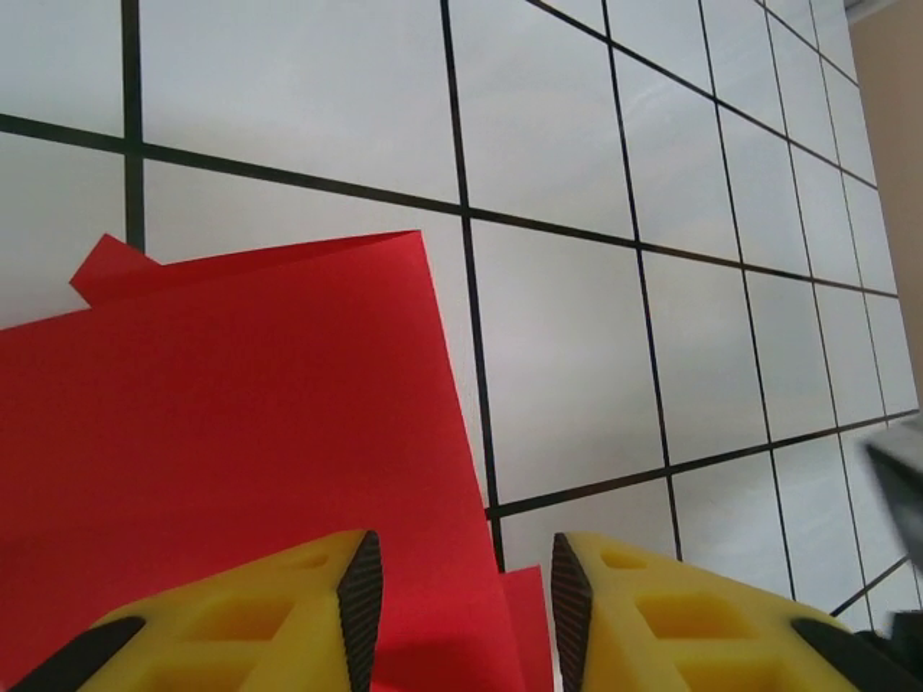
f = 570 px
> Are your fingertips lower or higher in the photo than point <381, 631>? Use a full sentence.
In the photo, the fingertips appear higher than point <381, 631>.
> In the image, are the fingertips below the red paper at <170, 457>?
Yes.
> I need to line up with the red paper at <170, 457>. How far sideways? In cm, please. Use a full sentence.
The off-center distance of the red paper at <170, 457> from the gripper centerline is 6.6 cm to the left.
